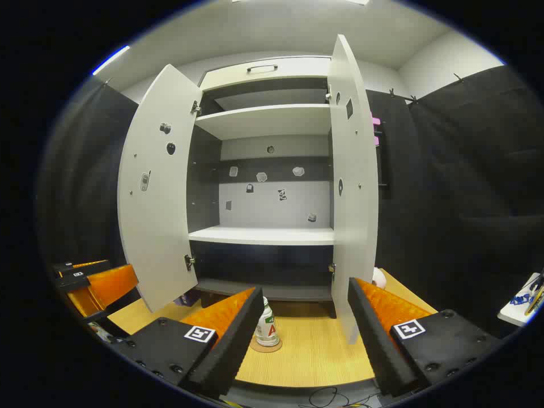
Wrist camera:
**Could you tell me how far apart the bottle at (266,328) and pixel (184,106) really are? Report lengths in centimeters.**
Estimated: 80.0 centimeters.

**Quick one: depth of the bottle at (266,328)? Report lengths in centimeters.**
Roughly 39.0 centimeters.

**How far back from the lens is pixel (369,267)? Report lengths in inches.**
Somewhere near 9.5 inches.

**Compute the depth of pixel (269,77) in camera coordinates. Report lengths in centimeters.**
Depth: 51.6 centimeters.

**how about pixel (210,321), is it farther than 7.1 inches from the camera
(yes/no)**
No.

